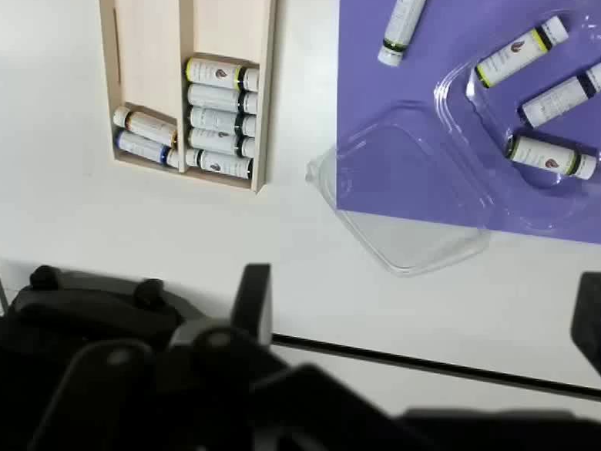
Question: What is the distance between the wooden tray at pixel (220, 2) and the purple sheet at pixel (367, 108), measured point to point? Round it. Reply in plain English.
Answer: They're about 7 inches apart.

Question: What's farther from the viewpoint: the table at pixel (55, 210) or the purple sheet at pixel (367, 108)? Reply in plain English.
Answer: The table is the more distant one.

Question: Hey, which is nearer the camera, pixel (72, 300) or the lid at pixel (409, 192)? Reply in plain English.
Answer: The lid at pixel (409, 192) is nearer the lens.

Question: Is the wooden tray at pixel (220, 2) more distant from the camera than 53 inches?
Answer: no

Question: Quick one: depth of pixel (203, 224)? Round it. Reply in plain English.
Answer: The camera is 27 inches from pixel (203, 224).

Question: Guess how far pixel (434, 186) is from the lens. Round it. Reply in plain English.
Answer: It's roughly 23 inches from the lens.

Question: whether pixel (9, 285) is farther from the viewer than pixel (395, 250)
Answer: yes

